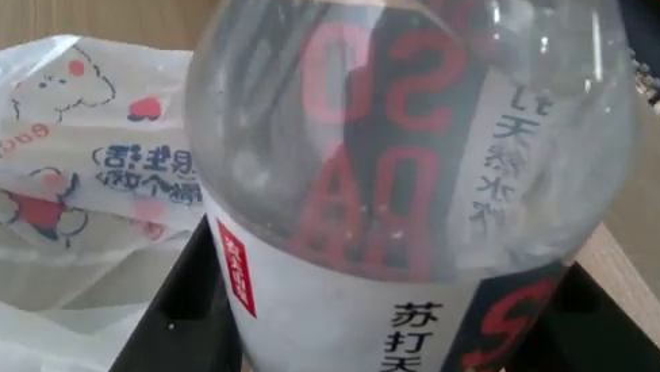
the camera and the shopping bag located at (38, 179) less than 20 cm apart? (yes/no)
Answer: No.
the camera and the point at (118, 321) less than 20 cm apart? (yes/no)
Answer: No.
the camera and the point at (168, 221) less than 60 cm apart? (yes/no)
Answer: Yes.
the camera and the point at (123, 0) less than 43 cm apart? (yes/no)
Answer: No.
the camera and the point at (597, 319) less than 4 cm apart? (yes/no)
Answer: No.
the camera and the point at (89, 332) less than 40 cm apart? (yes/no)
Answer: Yes.
